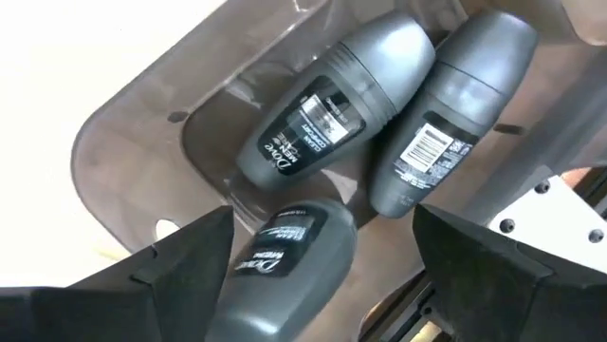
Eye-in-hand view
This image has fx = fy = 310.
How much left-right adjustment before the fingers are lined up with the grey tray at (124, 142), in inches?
Left by 4.5 inches

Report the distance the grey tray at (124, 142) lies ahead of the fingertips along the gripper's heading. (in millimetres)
76 millimetres

